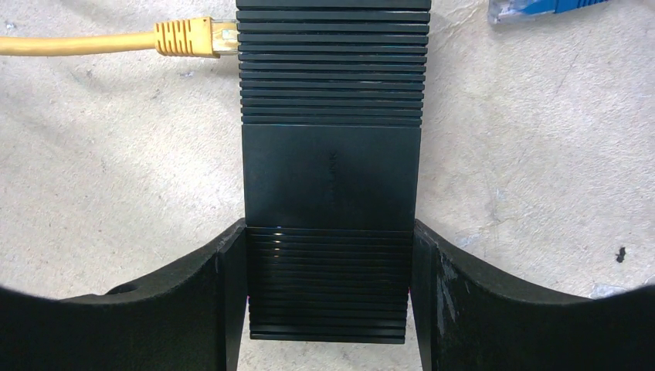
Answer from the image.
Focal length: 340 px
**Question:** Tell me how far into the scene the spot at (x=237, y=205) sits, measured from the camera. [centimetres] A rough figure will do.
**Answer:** 17 cm.

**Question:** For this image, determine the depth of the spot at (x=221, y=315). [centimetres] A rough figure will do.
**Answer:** 10 cm.

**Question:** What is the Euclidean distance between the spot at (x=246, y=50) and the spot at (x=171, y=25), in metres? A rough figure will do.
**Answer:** 0.03 m.

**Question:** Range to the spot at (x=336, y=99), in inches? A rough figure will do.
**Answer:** 5 in.

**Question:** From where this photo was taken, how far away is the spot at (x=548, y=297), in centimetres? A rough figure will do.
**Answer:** 8 cm.

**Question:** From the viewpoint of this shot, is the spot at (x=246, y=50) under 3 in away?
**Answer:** No.

